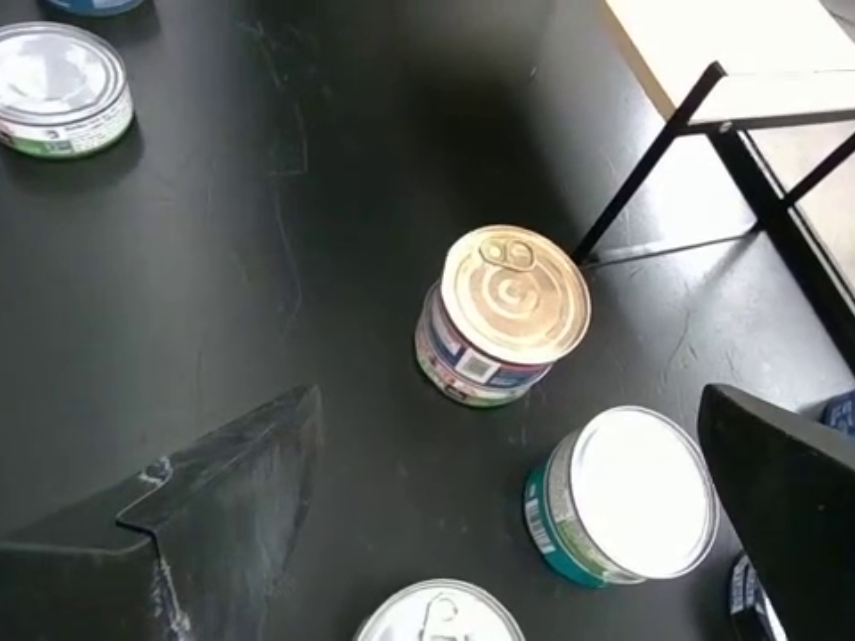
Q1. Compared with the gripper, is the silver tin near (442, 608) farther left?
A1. yes

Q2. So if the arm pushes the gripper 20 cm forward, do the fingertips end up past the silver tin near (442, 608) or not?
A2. yes

